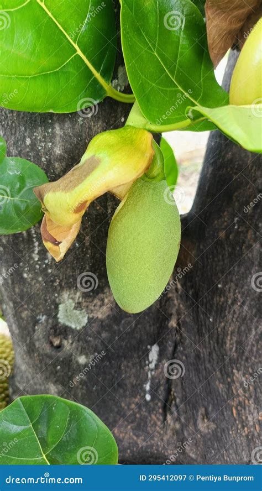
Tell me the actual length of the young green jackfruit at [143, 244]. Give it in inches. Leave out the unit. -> 3
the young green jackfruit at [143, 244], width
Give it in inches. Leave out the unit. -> 2
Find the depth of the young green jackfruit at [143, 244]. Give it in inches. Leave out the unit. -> 18
